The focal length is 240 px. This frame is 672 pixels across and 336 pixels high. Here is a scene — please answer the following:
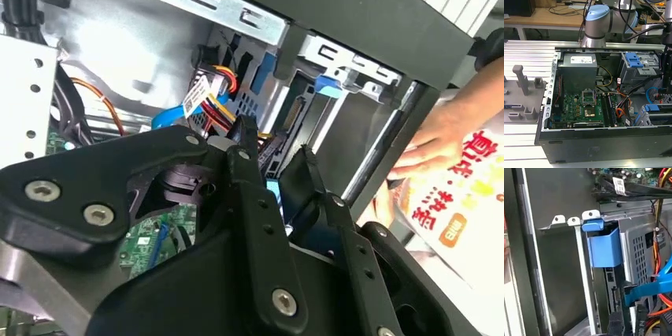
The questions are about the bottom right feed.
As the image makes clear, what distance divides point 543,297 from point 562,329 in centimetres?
4.8

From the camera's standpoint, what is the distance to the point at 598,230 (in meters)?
0.198

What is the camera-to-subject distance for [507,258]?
1.681 ft

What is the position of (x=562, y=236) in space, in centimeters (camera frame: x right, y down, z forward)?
(-2.9, -1.9, 28.3)

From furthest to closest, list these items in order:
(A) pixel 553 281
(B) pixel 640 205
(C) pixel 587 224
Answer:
(B) pixel 640 205 > (A) pixel 553 281 > (C) pixel 587 224

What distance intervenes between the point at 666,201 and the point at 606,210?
0.298 feet

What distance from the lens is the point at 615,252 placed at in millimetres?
195

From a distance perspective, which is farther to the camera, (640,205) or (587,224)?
(640,205)

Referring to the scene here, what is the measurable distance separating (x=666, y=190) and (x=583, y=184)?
0.128 meters

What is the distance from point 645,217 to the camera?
24.3 centimetres

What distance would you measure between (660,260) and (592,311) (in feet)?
0.314

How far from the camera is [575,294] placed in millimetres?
288

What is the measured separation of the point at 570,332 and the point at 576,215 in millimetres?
133

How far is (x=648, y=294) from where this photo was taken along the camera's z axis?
6.13 inches

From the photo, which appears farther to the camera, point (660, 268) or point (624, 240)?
point (660, 268)

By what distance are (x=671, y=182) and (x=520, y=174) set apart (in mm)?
152

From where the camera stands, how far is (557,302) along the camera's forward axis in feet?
0.822

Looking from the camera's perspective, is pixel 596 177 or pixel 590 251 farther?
pixel 596 177

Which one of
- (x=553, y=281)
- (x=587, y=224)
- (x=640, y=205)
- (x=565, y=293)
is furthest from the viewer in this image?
(x=640, y=205)

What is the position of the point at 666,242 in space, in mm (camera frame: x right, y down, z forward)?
(96, -11, 282)

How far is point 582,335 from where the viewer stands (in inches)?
9.75

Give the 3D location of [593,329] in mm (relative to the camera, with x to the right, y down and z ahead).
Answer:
(5, 69, 221)

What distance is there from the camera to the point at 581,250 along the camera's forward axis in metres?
0.210
